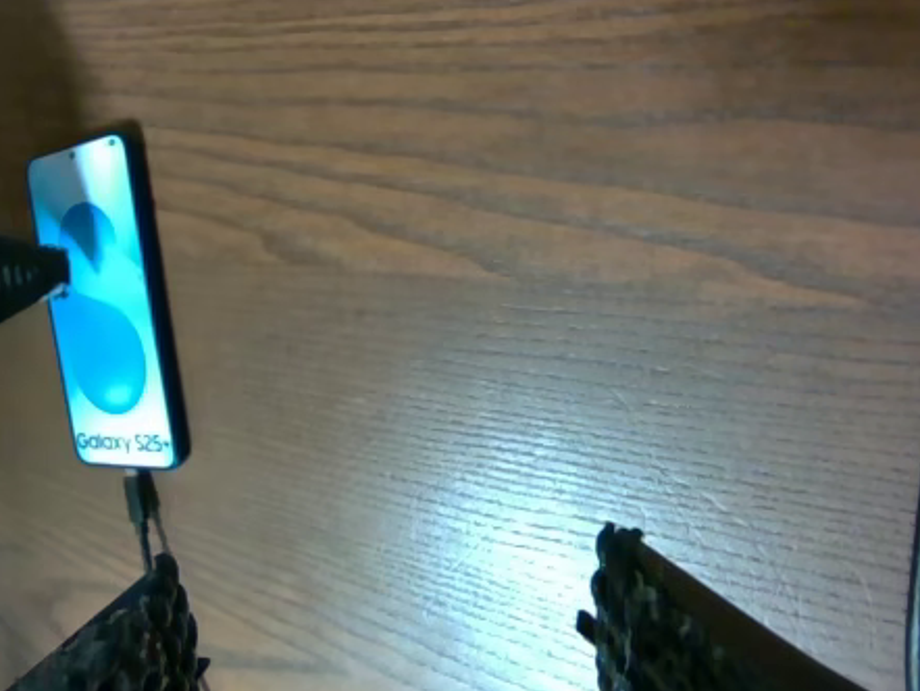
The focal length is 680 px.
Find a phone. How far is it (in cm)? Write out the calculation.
Pixel: (92, 200)
Endpoints: (83, 143), (131, 466)
Apparent span = √((131 − 83)² + (466 − 143)²) = 327 px
True span ≈ 15.4 cm
Distance = focal length × true span ÷ apparent span = 680 × 15.4 ÷ 327 = 32.0 cm
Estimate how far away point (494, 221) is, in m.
0.234
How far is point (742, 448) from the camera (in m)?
0.210
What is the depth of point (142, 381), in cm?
31.6
